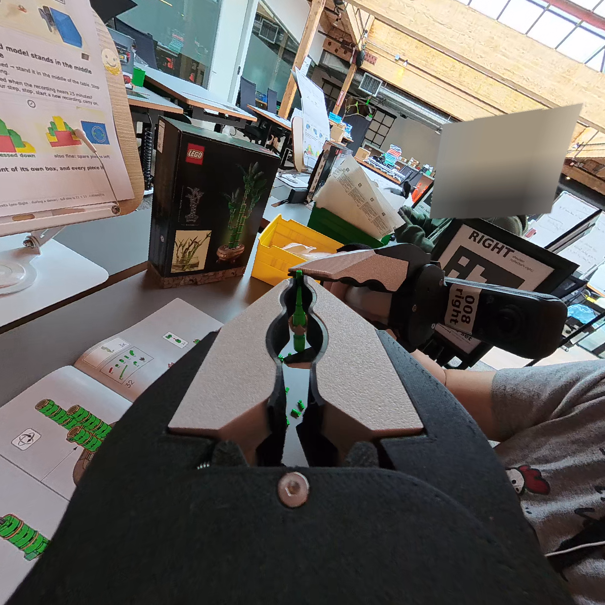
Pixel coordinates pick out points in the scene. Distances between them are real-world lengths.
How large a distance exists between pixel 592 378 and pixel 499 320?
9.15 inches

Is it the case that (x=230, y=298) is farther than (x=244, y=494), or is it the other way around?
(x=230, y=298)

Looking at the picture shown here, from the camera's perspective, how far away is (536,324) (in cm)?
17.5

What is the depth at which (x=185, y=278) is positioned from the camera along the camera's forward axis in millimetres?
503

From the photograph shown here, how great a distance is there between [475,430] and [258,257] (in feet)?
1.861

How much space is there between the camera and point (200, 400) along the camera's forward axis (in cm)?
7.1

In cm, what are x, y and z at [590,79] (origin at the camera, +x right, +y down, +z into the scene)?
(478.6, -371.1, 449.8)

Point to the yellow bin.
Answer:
(286, 248)

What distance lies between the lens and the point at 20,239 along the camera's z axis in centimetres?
42.7

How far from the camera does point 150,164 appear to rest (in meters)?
1.956

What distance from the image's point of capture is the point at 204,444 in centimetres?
6.1

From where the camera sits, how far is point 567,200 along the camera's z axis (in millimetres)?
2799

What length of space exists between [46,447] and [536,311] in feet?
1.419

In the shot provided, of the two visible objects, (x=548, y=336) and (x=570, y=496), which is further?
(x=570, y=496)

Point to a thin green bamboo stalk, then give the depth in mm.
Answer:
(298, 317), 142 mm

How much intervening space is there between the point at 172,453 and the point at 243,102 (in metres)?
4.932

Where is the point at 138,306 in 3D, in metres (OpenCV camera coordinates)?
(-0.270, 0.007, 0.431)

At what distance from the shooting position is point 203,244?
481 mm

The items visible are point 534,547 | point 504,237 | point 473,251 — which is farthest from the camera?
point 473,251
